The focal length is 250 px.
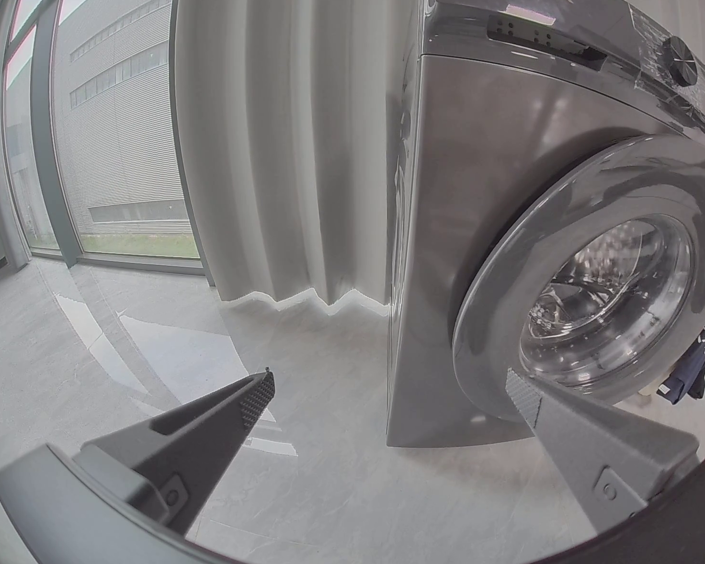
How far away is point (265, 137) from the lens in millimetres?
663

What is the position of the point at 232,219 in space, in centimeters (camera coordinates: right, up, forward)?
(-44.3, 21.5, 85.8)

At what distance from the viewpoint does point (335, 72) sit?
1.818 ft

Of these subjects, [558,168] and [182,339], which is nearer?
[558,168]

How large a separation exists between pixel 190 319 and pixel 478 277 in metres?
1.087

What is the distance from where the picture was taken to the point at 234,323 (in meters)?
0.933

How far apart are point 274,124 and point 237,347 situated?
73.8cm

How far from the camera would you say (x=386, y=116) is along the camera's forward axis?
0.580 m

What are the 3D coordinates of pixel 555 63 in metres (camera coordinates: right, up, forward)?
(0.166, 0.179, 0.115)

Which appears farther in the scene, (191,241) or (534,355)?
(191,241)

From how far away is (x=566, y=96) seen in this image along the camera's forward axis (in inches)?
5.08

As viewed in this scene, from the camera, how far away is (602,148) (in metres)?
0.146

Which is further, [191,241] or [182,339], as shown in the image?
[191,241]

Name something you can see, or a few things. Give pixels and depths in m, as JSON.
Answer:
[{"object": "curtain", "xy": [289, 103], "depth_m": 0.627}]

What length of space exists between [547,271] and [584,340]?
12.02 inches

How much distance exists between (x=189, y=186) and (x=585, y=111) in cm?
98.8

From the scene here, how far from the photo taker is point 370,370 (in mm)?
756

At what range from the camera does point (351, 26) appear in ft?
1.558
